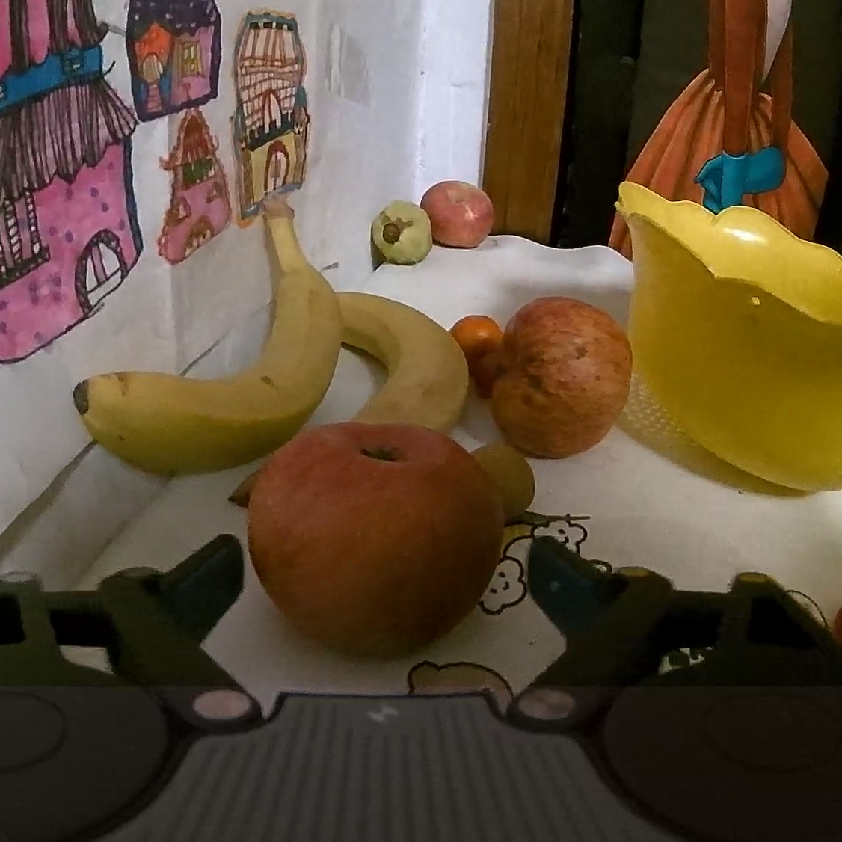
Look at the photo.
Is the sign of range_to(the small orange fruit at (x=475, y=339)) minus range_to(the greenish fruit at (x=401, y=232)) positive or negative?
negative
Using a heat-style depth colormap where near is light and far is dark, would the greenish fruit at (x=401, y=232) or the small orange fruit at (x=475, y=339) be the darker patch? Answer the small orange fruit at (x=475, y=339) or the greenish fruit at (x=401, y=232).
the greenish fruit
